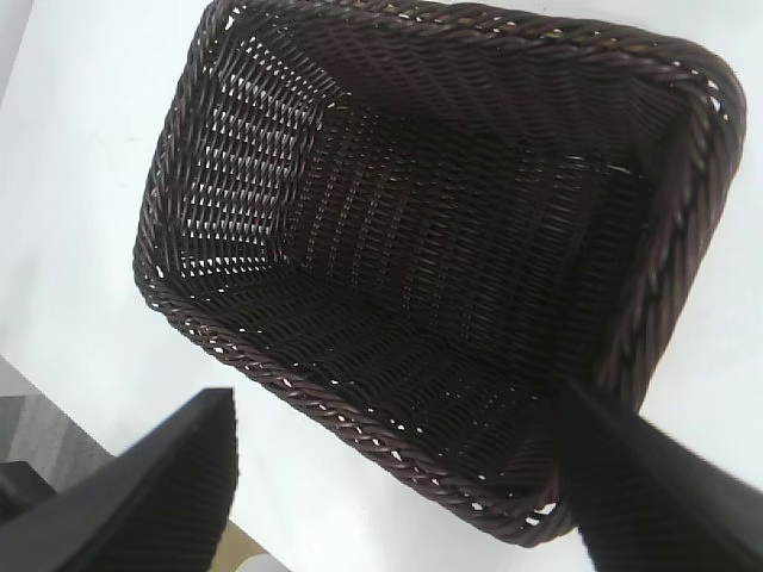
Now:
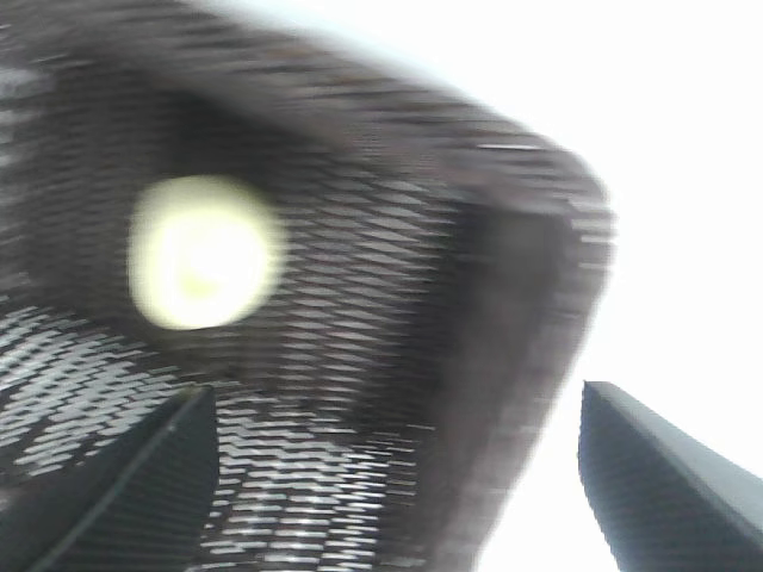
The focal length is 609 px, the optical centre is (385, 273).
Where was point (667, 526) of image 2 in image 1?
on the gripper
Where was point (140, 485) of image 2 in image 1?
on the gripper
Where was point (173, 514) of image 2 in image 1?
on the gripper
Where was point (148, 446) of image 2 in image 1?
on the gripper
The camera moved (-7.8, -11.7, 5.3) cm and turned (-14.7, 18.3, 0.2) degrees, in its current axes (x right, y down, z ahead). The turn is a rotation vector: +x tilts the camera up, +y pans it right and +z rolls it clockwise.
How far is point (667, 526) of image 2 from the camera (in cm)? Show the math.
Match in image 1: it moves with the camera, so can't triangulate
Depth by eye ~ 8.8 cm
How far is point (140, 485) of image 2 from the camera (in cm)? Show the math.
Match in image 1: it moves with the camera, so can't triangulate
Depth by eye ~ 8.9 cm
